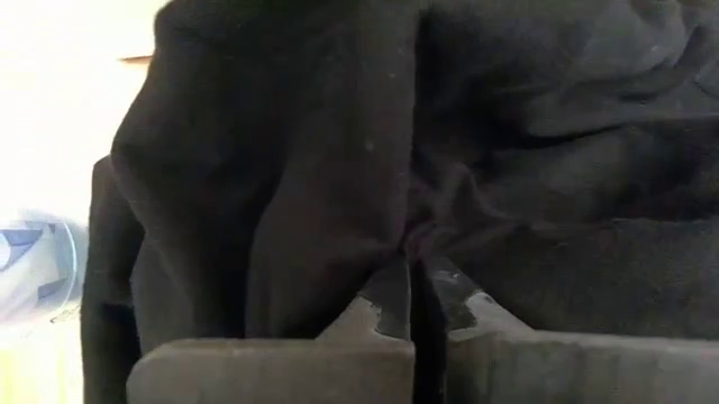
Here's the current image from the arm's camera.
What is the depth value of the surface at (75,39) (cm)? 16.2 centimeters from the camera.
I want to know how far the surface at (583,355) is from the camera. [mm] That's 33 millimeters.
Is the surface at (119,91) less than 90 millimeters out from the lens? no
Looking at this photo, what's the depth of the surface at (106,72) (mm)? 161 millimeters.
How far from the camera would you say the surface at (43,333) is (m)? Roughly 0.143 meters from the viewpoint.
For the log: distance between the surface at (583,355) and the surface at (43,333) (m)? approx 0.189 meters
